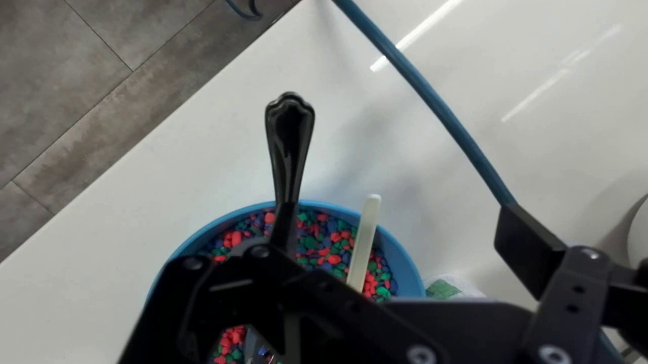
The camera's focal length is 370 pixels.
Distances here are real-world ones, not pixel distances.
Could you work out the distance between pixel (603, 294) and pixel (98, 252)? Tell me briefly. The distance separating pixel (603, 294) and pixel (98, 252) is roughly 289 mm.
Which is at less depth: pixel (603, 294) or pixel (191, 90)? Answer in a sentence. The nearer to the camera, of pixel (603, 294) and pixel (191, 90), is pixel (603, 294).
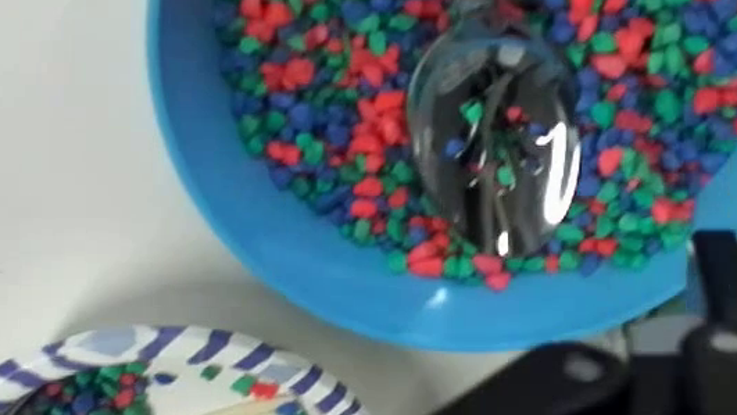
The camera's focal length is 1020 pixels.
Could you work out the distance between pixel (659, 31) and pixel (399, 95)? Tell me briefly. The distance separating pixel (659, 31) and pixel (399, 95) is roughly 77 mm.
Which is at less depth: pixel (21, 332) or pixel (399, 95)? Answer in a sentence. The nearer to the camera, of pixel (21, 332) and pixel (399, 95), is pixel (399, 95).
